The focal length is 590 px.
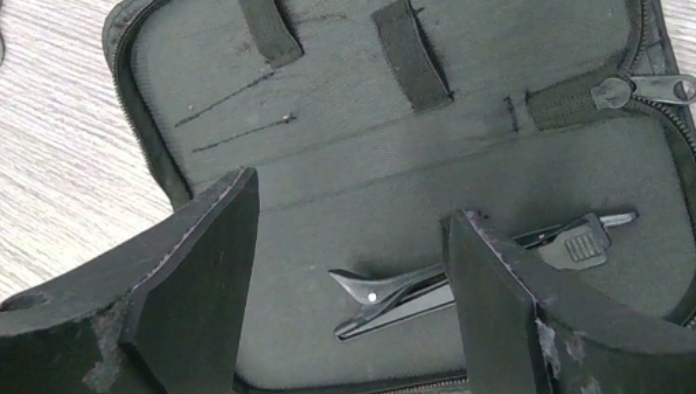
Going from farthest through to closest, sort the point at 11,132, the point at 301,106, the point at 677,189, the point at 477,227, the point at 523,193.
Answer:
the point at 11,132 > the point at 301,106 > the point at 523,193 > the point at 677,189 > the point at 477,227

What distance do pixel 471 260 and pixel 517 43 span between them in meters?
0.118

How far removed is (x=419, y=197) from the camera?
9.13 inches

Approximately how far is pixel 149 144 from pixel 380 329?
129mm

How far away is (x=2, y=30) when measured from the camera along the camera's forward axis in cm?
33.8

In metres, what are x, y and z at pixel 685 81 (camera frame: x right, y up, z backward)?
(0.115, 0.040, -0.197)

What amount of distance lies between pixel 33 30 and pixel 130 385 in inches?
12.45

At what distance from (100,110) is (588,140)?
0.240 metres

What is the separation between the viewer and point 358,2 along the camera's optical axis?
220 millimetres

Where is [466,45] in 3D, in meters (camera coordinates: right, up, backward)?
(0.044, 0.056, -0.215)

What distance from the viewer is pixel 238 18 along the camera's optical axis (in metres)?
0.233

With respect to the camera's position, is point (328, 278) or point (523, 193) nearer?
point (523, 193)

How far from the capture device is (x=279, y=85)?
242 mm

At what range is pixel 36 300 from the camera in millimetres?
84

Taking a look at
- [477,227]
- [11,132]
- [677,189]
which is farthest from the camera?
[11,132]

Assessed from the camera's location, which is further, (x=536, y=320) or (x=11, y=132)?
(x=11, y=132)

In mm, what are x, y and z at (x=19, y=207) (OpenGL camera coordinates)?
(-186, -5, -338)

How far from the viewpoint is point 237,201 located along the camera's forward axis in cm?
13.9

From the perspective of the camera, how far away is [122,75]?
0.251 m

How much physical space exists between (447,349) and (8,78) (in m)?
0.286

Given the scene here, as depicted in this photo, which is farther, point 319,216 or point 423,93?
point 319,216

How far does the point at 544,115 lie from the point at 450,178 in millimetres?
42

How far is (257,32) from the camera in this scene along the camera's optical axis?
23.2 cm
